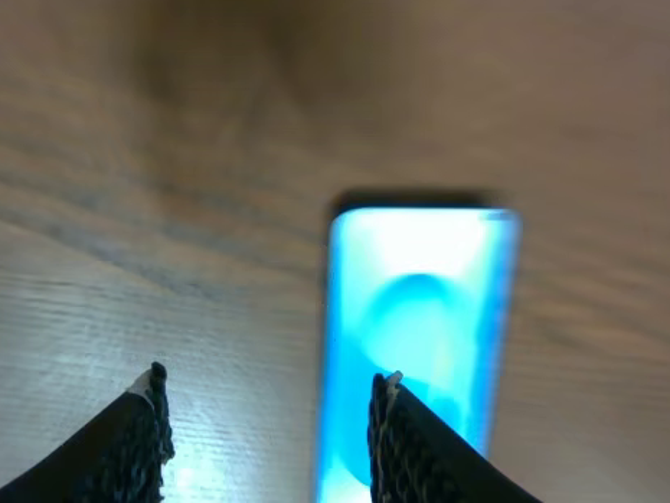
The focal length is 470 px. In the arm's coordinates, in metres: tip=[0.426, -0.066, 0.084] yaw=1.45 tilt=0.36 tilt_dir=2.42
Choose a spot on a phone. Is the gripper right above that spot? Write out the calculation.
Phone: at (421, 244)
Going straight down, the gripper lands at: (222, 293)
Error right in the image ~ 0.078 m
Error up in the image ~ 0.020 m
Image right, in the arm's axes = (cos(yaw), sin(yaw)) = (cos(1.45), sin(1.45)) = (0.121, 0.993)
Image up, in the arm's axes = (-sin(yaw), cos(yaw)) = (-0.993, 0.121)
Move = error right * image right + error up * image up = 0.078 * (0.121, 0.993) + 0.020 * (-0.993, 0.121) = (-0.010, 0.080) m
Target = tip + move = (0.426, -0.066) + (-0.010, 0.080) = (0.416, 0.014) m
Distance to move = sqrt((-0.010)**2 + 0.080**2) = 0.081 m
Lined up (within 0.02 m)? 0.081 >= 0.02, so no
